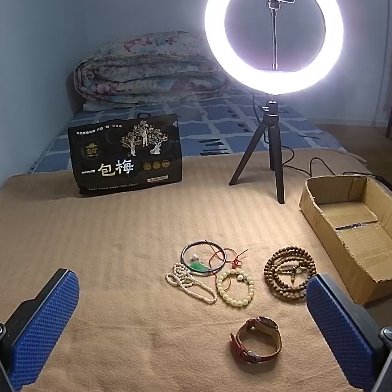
Input: What depth does the camera see the tan blanket located at (144, 359) at in cm?
Output: 28.5 cm
Input: Figure out the length of the black printed bag located at (127, 161). Measure in cm.
Output: 23.8 cm
Input: The black printed bag located at (127, 161) less wide than 30 cm?
Output: Yep
Input: What's the z-distance of the brown-strapped watch located at (256, 340) from the camera in cm?
Output: 30.1 cm
Input: How far off is the black printed bag located at (127, 161) from whoever took this picture in cm?
Output: 56.8 cm
